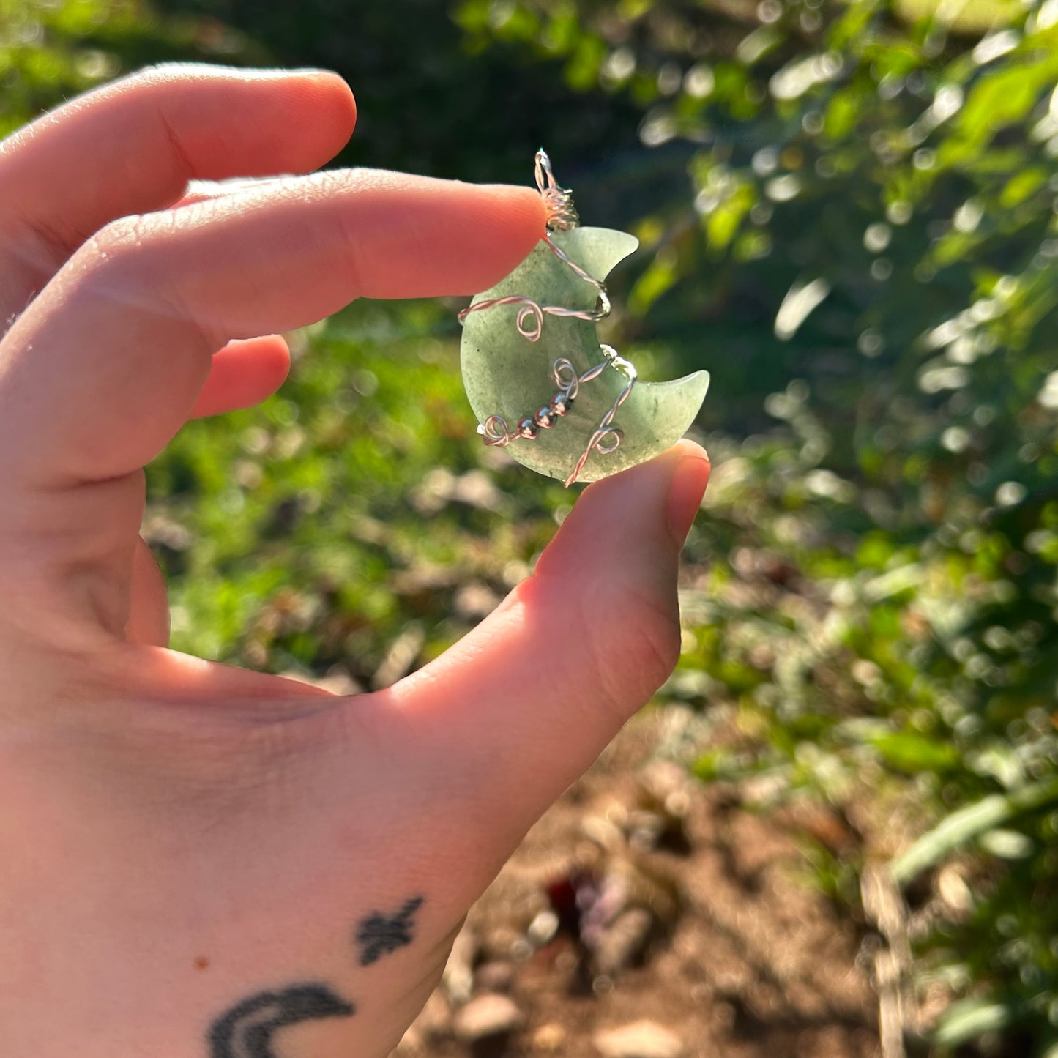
gripper aperture needed for the pale green gemstone? Reply in plain English. Answer: I'd estimate 3.4 centimeters.
Need the silver wire wrap's length. Reply in plain English. Answer: Probably 5.0 centimeters.
Tell me how wide the silver wire wrap is. Reply in plain English. Answer: 2.5 centimeters, roughly.
